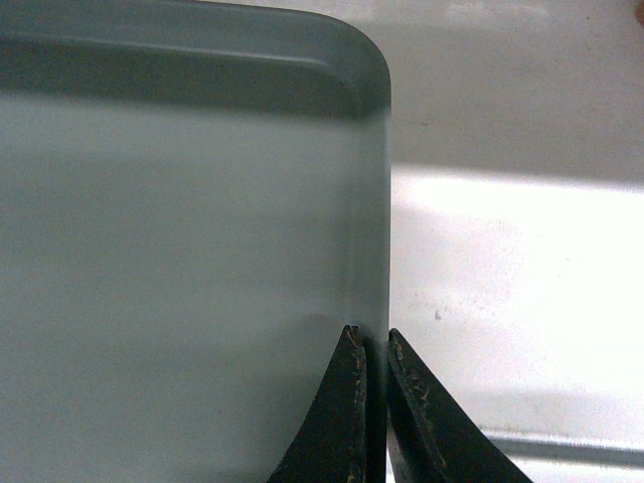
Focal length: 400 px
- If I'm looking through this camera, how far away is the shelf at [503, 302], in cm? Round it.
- ~17 cm.
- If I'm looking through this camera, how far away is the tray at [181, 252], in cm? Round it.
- ~12 cm.
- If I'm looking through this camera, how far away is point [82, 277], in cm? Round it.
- ~11 cm.
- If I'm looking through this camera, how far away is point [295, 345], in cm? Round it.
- ~11 cm.
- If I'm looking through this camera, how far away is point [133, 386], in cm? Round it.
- ~10 cm.
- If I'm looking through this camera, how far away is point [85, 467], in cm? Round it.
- ~9 cm.
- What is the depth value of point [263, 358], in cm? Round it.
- ~10 cm.
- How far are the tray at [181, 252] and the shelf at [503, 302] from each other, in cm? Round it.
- ~13 cm.
